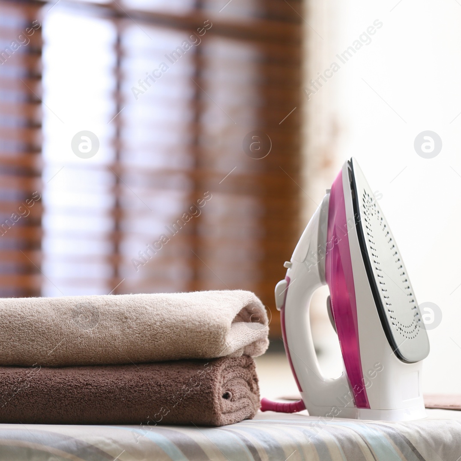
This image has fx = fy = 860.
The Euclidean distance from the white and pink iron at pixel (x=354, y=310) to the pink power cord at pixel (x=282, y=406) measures eighteen centimetres.
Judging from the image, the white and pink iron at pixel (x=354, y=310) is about twenty-eight centimetres long.
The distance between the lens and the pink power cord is one hundred three centimetres.
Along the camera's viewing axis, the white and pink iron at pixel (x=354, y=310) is ninety-three centimetres out.
